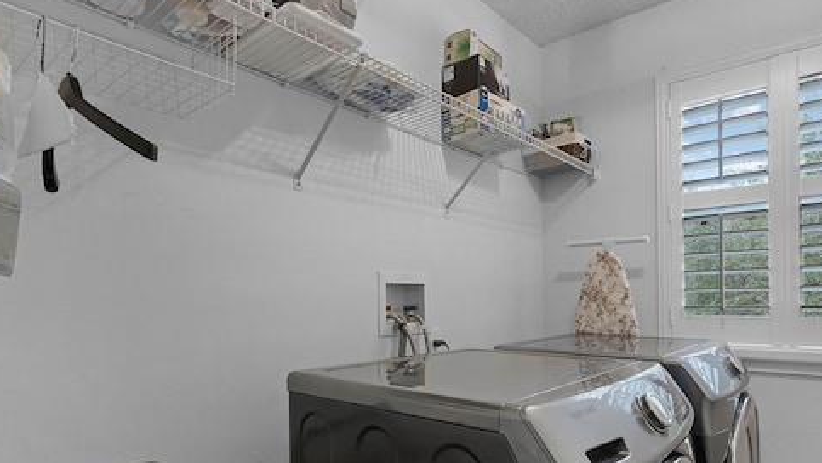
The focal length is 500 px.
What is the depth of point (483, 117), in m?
1.907
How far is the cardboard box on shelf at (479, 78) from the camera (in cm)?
190.9
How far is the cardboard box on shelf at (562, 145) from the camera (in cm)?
245.1
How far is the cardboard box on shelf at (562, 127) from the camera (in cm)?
252.9
